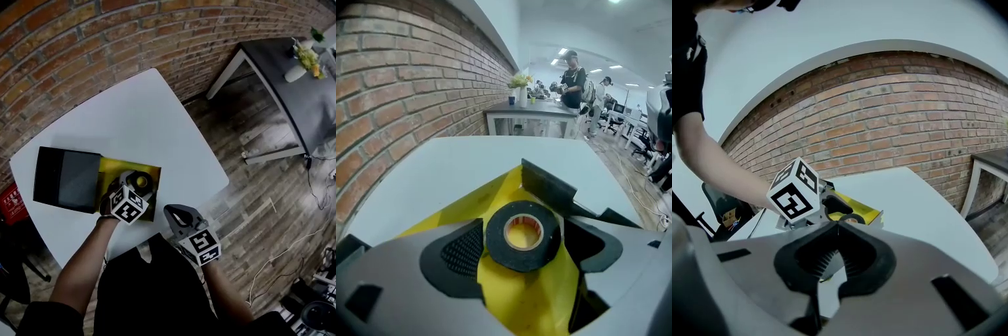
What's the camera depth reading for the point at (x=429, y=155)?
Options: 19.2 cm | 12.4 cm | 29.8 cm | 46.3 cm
29.8 cm
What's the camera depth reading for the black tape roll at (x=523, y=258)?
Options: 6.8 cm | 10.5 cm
6.8 cm
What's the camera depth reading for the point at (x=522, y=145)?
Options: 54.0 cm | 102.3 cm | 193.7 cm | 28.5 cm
28.5 cm
